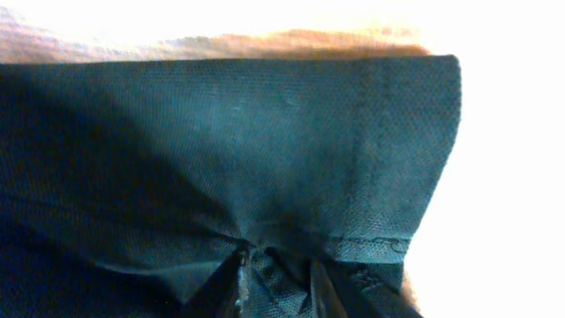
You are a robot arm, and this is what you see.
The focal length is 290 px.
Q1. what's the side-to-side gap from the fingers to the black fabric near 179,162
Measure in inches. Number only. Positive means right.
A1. -1.3

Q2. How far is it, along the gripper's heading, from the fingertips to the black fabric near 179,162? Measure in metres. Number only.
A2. 0.015

